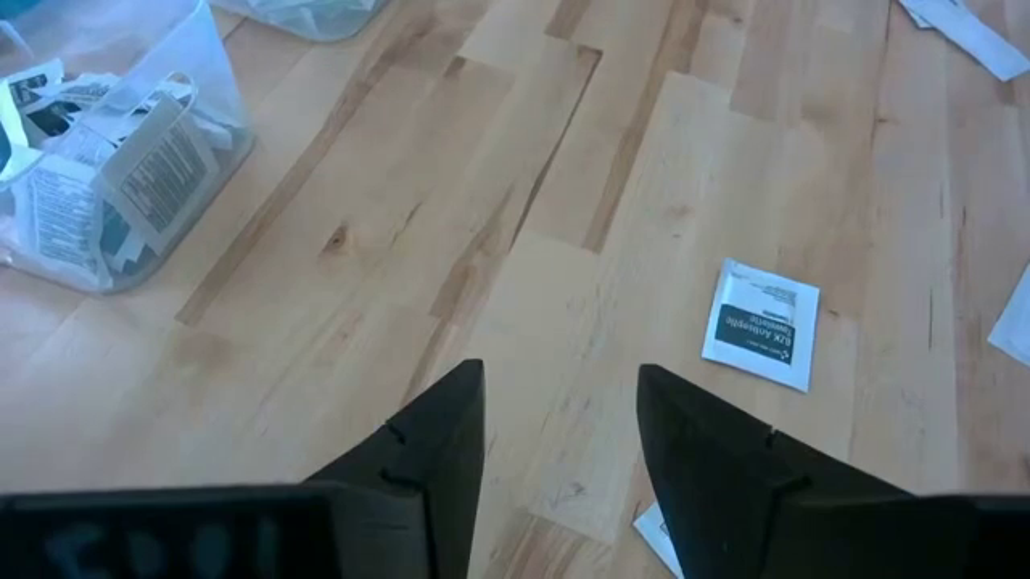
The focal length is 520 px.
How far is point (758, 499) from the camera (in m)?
0.06
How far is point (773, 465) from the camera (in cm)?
6.5
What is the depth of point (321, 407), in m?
0.22
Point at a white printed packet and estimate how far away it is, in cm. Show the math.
Location: (760, 338)
Opposite edges: (712, 307), (813, 341)
Apparent span = √((813 − 712)² + (341 − 307)²) = 107 px
Actual span ≈ 5.0 cm
Depth = focal length × actual span ÷ apparent span = 520 × 5.0 ÷ 107 = 24.3 cm
